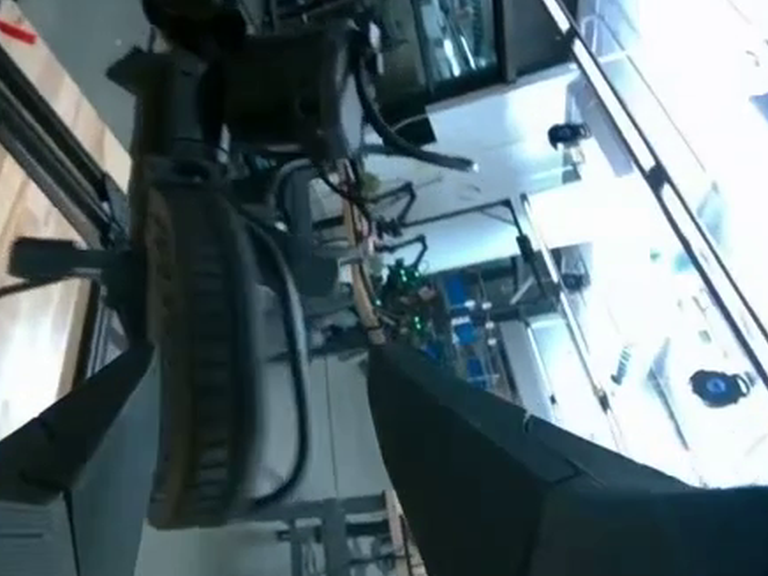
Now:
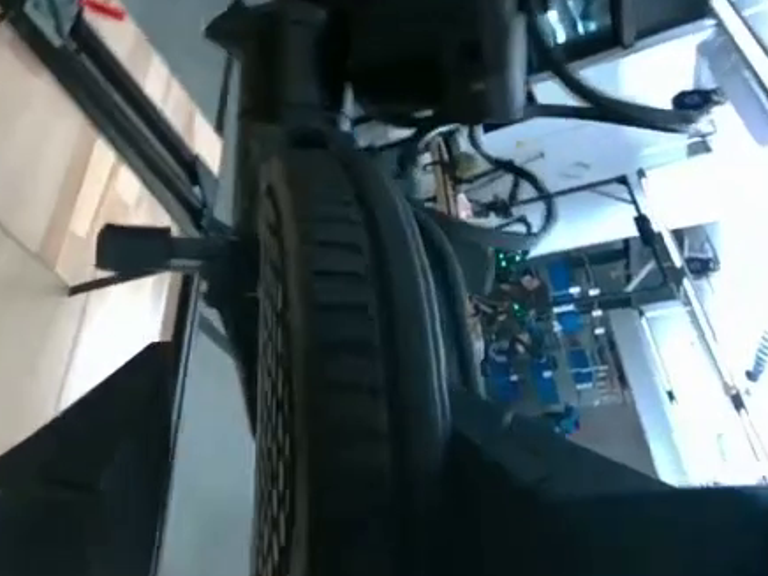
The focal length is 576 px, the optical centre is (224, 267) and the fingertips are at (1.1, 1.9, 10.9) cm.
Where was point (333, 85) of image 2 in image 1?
[213, 125]
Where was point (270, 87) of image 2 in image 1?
[160, 125]
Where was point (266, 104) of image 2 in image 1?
[157, 140]
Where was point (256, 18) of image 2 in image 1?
[150, 67]
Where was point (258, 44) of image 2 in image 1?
[151, 90]
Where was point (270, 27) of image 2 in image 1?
[162, 75]
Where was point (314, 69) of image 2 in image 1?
[196, 112]
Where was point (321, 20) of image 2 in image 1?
[202, 71]
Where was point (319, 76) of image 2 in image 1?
[201, 118]
